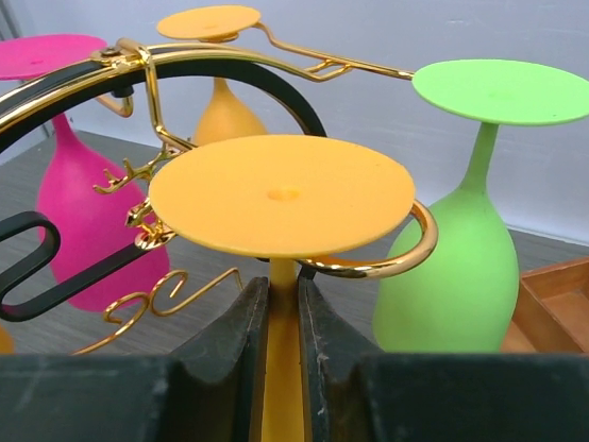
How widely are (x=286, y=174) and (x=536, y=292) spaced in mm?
371

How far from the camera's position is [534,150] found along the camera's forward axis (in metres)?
0.47

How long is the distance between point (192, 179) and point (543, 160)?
46.9cm

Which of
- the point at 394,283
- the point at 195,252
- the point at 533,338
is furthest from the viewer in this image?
the point at 195,252

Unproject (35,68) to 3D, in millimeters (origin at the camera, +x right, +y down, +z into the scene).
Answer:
(-133, -78, 213)

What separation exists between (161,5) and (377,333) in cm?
51.3

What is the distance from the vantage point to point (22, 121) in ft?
0.45

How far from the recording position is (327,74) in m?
0.24

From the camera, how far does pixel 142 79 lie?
159mm

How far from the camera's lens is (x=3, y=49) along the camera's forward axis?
0.765ft

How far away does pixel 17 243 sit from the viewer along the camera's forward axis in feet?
1.69

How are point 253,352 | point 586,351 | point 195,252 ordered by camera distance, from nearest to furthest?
point 253,352, point 586,351, point 195,252

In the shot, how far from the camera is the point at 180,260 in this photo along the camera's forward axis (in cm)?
48.4

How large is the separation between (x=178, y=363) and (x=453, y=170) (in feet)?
1.74

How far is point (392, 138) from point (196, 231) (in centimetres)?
46.7

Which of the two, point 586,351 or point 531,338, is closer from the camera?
point 586,351

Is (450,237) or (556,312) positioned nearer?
(450,237)

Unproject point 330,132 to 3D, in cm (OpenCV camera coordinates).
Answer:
(4.7, -11.8, 56.2)

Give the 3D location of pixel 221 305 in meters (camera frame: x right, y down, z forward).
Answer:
(-0.076, 0.088, 0.431)

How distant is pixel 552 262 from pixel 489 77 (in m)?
0.35

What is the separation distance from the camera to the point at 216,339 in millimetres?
88

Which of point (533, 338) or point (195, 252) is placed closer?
point (533, 338)

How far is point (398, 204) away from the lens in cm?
11.3
